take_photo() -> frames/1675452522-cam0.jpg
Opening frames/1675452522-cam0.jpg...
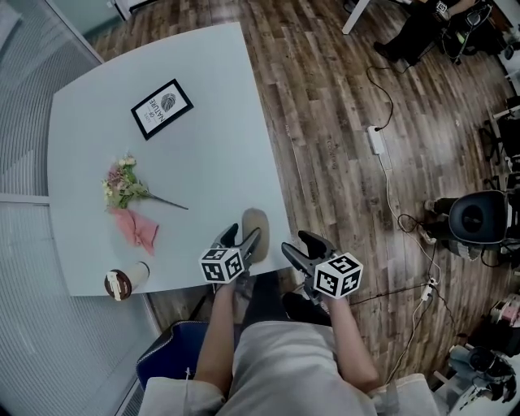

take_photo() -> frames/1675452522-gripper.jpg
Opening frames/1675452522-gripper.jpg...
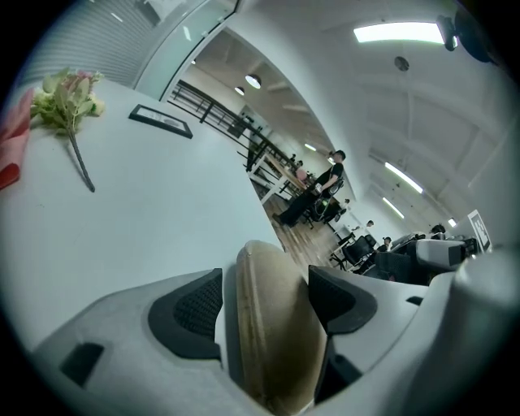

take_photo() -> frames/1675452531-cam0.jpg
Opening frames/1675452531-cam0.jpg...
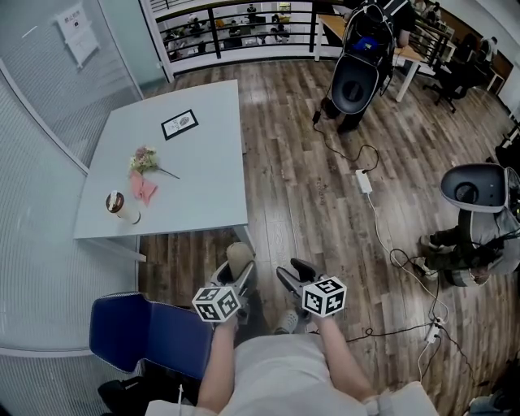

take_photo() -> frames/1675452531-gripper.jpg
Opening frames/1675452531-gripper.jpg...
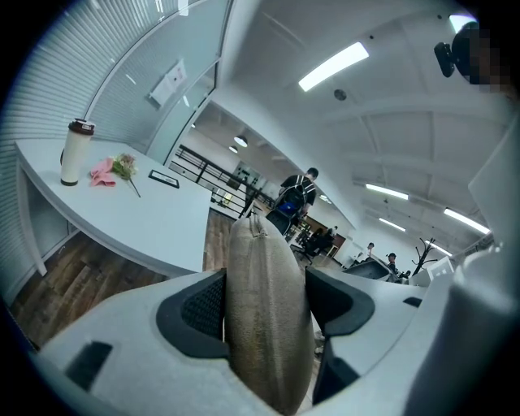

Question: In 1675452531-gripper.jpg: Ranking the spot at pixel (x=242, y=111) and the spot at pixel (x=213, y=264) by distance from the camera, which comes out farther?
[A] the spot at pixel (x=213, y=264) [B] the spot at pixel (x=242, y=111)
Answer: B

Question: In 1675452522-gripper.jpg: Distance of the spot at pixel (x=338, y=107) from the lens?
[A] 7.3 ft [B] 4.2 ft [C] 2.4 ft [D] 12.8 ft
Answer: A

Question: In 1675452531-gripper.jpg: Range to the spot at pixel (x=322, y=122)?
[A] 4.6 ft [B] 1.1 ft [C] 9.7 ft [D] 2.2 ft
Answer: C

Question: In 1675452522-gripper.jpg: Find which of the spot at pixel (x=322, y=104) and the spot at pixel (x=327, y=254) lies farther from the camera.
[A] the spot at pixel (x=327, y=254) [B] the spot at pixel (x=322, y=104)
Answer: A

